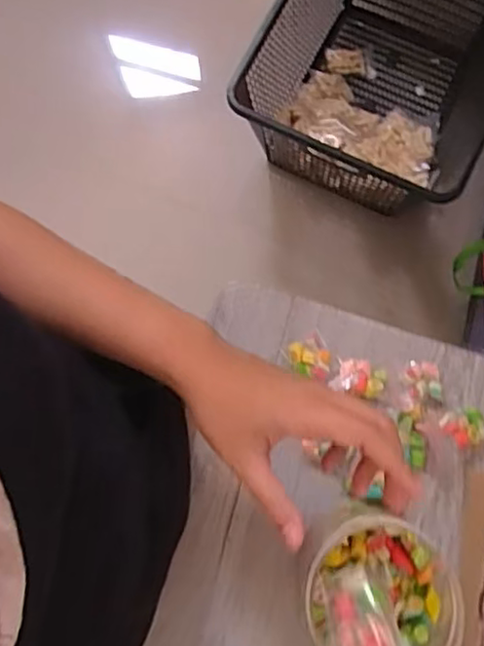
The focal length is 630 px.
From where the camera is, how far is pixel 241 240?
1573mm

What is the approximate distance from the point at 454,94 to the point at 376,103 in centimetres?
18.2

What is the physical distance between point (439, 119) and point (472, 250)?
366 mm

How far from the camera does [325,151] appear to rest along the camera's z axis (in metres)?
1.054

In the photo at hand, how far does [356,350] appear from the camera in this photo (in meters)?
0.531

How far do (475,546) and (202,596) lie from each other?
0.199m

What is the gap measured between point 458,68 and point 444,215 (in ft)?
1.334

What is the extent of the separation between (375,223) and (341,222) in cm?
8.0

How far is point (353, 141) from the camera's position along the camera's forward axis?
1.278 meters

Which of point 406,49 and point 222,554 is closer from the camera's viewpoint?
point 222,554

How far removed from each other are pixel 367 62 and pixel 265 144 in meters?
0.346

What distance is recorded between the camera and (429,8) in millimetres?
1391

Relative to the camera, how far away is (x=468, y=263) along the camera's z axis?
4.210 ft

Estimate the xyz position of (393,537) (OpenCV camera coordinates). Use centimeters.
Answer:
(10.3, 13.9, 45.7)

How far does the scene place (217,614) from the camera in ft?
1.651

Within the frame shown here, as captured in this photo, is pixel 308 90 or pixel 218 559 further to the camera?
pixel 308 90

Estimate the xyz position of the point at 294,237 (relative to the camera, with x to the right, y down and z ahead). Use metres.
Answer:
(0.129, -0.216, 1.505)

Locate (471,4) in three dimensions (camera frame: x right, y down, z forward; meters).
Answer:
(0.536, -0.740, 1.346)

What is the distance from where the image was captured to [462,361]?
0.520 m

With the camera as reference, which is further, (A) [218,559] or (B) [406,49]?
(B) [406,49]

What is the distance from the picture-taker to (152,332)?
0.391 metres
